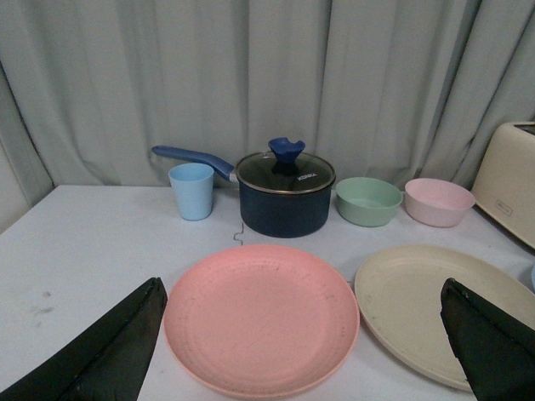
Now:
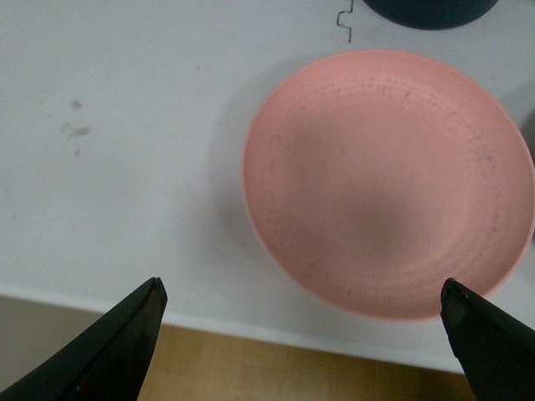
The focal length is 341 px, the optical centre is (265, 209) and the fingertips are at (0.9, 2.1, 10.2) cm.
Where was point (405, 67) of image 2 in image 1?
[272, 252]
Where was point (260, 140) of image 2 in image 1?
[178, 299]
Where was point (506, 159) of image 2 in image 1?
[341, 294]
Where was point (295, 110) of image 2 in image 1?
[204, 282]
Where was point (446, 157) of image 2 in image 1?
[306, 299]
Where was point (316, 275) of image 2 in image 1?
[218, 382]
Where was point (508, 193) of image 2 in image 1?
[347, 313]
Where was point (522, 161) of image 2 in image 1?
[347, 291]
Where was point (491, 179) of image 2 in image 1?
[336, 307]
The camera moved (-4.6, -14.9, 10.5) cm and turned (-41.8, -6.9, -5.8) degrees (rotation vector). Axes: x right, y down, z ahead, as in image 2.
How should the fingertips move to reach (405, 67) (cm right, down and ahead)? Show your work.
Match in image 1: (272, 252)
Lens distortion: small
Corrected for the turn = (272, 252) rotated by (41.8, 6.9, 5.8) degrees = (331, -24)
Shift in y = -24 − 67 = -91 px
Pixels from centre = -24 − 209 = -233 px
Depth = (focal length × move down − pixels from centre × move ahead) ÷ shift = (341 × (-14.9) − (-233) × 10.5) ÷ (-91) = (-5080.9 − (-2446.5)) ÷ (-91) = -2634.4 ÷ (-91) = 28.9 cm
Right of the camera = (x − centre x) × depth ÷ focal length = (405 − 265) × 28.9 ÷ 341 = 11.9 cm
Down from the camera = (y − centre y) × depth ÷ focal length = (67 − 209) × 28.9 ÷ 341 = -12.0 cm
From the fingertips = (right, down, depth) − fingertips = (11.9, -12.0, 28.9) − (0.9, 2.1, 10.2) = (11.0, -14.1, 18.7) cm
Would the fingertips close on that exact spot? no
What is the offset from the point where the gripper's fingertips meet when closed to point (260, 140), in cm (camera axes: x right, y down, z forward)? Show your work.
Match in image 1: (178, 299)
Lens distortion: small
Corrected for the turn = (178, 299) rotated by (41.8, 6.9, 5.8) degrees = (221, 28)
Shift in y = 28 − 140 = -112 px
Pixels from centre = 28 − 209 = -181 px
Depth = (focal length × move down − pixels from centre × move ahead) ÷ shift = (341 × (-14.9) − (-181) × 10.5) ÷ (-112) = (-5080.9 − (-1900.5)) ÷ (-112) = -3180.4 ÷ (-112) = 28.4 cm
Right of the camera = (x − centre x) × depth ÷ focal length = (260 − 265) × 28.4 ÷ 341 = -0.4 cm
Down from the camera = (y − centre y) × depth ÷ focal length = (140 − 209) × 28.4 ÷ 341 = -5.7 cm
From the fingertips = (right, down, depth) − fingertips = (-0.4, -5.7, 28.4) − (0.9, 2.1, 10.2) = (-1.3, -7.8, 18.2) cm
Would the fingertips close on that exact spot? no
